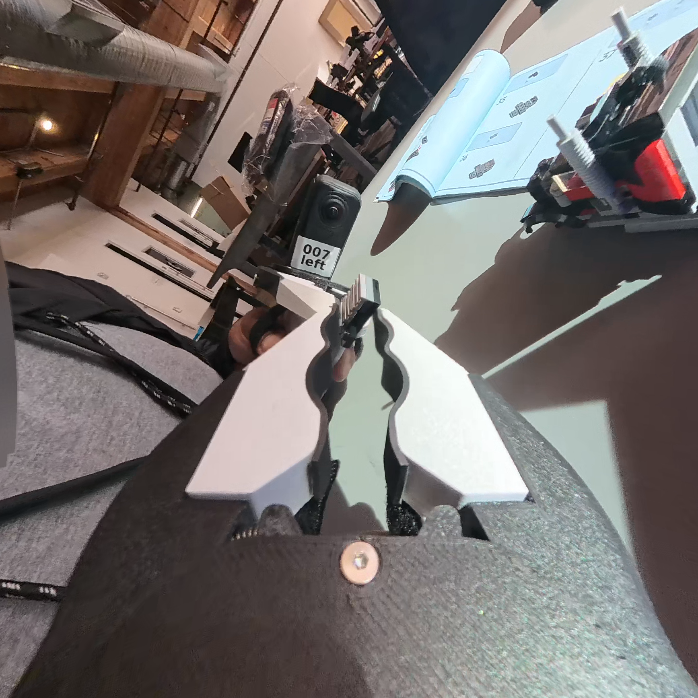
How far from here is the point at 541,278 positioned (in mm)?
165

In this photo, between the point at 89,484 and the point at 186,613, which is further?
the point at 89,484

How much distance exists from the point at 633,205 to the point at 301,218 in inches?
8.86

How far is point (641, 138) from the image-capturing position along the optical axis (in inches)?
3.87

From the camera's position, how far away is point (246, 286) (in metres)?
2.86

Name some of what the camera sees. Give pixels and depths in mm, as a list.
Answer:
- pale table (414,272): 276 mm
- open instruction booklet (489,121): 285 mm
- part-built lego truck (660,155): 94 mm

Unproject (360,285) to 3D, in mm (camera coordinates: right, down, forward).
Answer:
(5, -28, 140)

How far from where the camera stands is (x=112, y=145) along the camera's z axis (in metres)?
4.57

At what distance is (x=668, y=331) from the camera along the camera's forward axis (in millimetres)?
110

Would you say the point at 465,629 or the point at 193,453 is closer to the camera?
the point at 465,629

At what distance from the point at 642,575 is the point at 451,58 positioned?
1.50m

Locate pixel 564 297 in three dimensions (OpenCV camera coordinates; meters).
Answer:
(0.103, -0.025, 0.149)

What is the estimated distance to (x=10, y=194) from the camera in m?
3.95

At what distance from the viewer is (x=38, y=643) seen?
144 millimetres

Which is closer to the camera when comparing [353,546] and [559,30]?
[353,546]

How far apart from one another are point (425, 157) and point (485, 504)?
0.32 meters

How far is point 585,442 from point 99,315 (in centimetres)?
34.2

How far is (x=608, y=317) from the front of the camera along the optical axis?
0.13m
